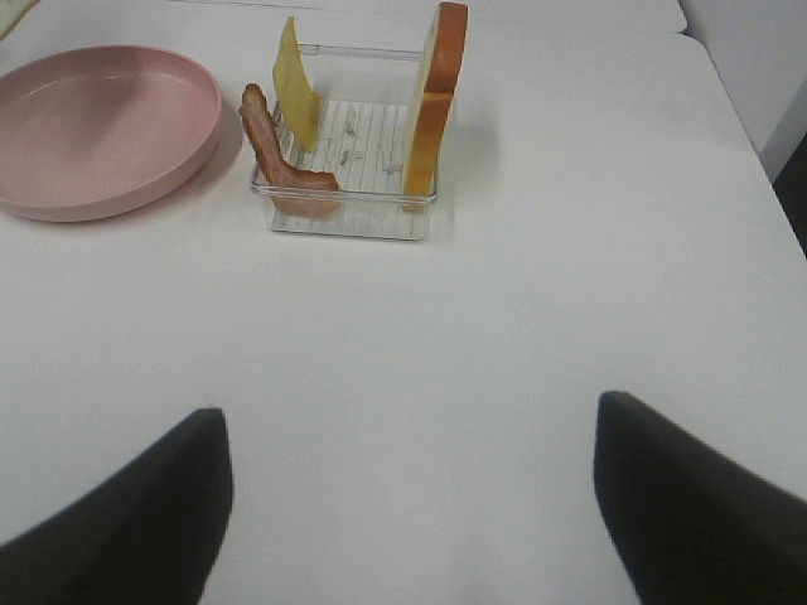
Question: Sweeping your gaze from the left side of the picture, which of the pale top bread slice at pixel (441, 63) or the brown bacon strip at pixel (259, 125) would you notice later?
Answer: the pale top bread slice

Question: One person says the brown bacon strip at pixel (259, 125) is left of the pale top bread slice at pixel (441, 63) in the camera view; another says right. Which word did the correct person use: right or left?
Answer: left

